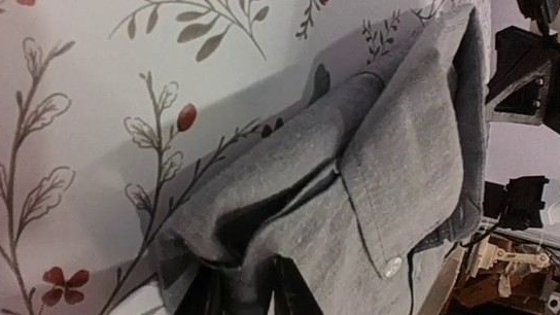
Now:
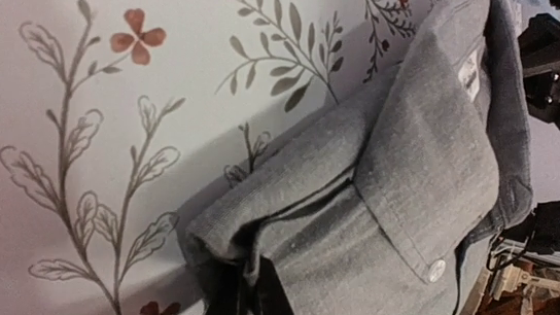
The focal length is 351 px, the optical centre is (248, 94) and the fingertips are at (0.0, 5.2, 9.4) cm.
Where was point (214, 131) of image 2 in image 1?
[110, 78]
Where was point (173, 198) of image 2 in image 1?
[65, 150]
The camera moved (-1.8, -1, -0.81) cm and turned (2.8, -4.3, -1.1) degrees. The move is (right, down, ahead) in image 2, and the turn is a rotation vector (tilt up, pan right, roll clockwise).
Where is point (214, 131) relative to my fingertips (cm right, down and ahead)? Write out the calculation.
Same point in image 1: (110, 78)
Lens distortion: too large to triangulate
Depth by eye ~ 8.9 cm
Right of the camera = (x - centre x) * depth / focal length = (214 - 248) * 8.9 / 351 = -0.9 cm
Down from the camera = (y - centre y) * depth / focal length = (131 - 94) * 8.9 / 351 = 0.9 cm
From the fingertips = (right, down, depth) - fingertips = (-0.9, 0.9, 8.9) - (0.0, 5.2, 9.4) = (-0.9, -4.3, -0.5) cm
Between the fingers? no
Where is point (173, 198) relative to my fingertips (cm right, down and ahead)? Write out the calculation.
Same point in image 1: (65, 150)
Lens distortion: too large to triangulate
Depth by eye ~ 8.3 cm
Right of the camera = (x - centre x) * depth / focal length = (173 - 248) * 8.3 / 351 = -1.8 cm
Down from the camera = (y - centre y) * depth / focal length = (198 - 94) * 8.3 / 351 = 2.5 cm
From the fingertips = (right, down, depth) - fingertips = (-1.8, 2.5, 8.3) - (0.0, 5.2, 9.4) = (-1.8, -2.7, -1.1) cm
Between the fingers? no
